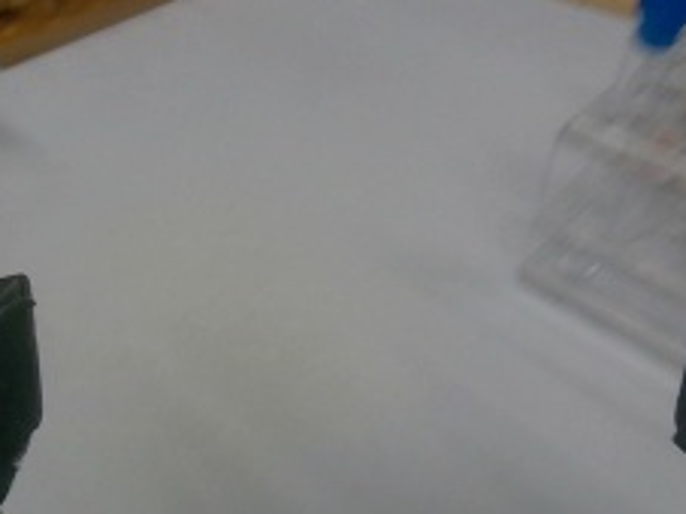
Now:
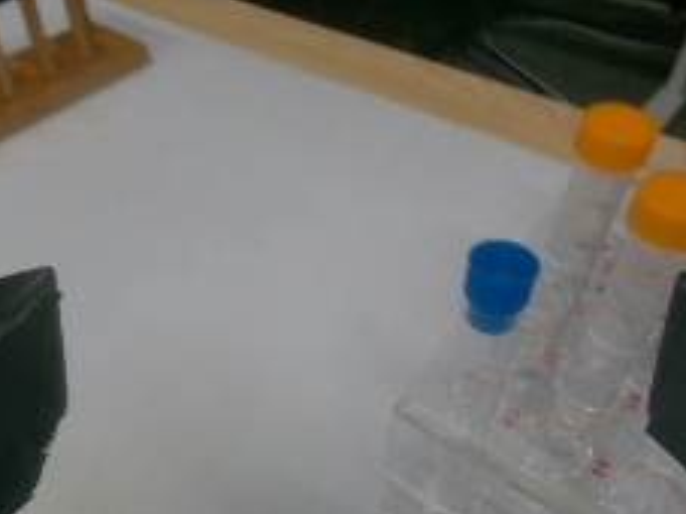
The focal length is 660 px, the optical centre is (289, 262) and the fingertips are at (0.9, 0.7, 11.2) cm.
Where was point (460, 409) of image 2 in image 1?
[622, 126]
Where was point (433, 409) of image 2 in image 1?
[598, 126]
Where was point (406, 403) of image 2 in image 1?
[575, 121]
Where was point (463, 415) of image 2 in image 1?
[625, 131]
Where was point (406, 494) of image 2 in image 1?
[556, 236]
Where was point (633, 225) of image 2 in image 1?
out of view
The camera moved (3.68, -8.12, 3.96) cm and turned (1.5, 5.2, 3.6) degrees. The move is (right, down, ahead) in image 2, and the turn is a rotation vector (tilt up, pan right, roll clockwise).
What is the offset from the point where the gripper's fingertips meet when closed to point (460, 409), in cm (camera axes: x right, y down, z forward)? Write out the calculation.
In image 1: (622, 126)
Lens distortion: small
Without the rotation = (622, 126) rotated by (-1.5, -5.2, -3.6) degrees = (540, 131)
Disparity in y = 131 - 409 = -278 px
Pixels from centre = 131 - 262 = -131 px
Depth = (focal length * move down - pixels from centre * move ahead) / disparity = (660 * (-8.12) - (-131) * 3.96) / (-278) = (-5359.2 - (-518.76)) / (-278) = -4840.44 / (-278) = 17.4 cm
Right of the camera = (x - centre x) * depth / focal length = (460 - 289) * 17.4 / 660 = 4.5 cm
Down from the camera = (y - centre y) * depth / focal length = (409 - 262) * 17.4 / 660 = 3.9 cm
Offset = (right, down, depth) - fingertips = (4.5, 3.9, 17.4) - (0.9, 0.7, 11.2) = (3.6, 3.2, 6.2) cm
If I closed now, would that point be between the fingertips? no
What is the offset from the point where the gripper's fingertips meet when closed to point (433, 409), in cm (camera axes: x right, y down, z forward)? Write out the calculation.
In image 1: (598, 126)
Lens distortion: small
Without the rotation = (598, 126) rotated by (-1.5, -5.2, -3.6) degrees = (518, 132)
Disparity in y = 132 - 409 = -277 px
Pixels from centre = 132 - 262 = -130 px
Depth = (focal length * move down - pixels from centre * move ahead) / disparity = (660 * (-8.12) - (-130) * 3.96) / (-277) = (-5359.2 - (-514.8)) / (-277) = -4844.4 / (-277) = 17.5 cm
Right of the camera = (x - centre x) * depth / focal length = (433 - 289) * 17.5 / 660 = 3.8 cm
Down from the camera = (y - centre y) * depth / focal length = (409 - 262) * 17.5 / 660 = 3.9 cm
Offset = (right, down, depth) - fingertips = (3.8, 3.9, 17.5) - (0.9, 0.7, 11.2) = (2.9, 3.2, 6.3) cm
If I closed now, would that point be between the fingertips? no
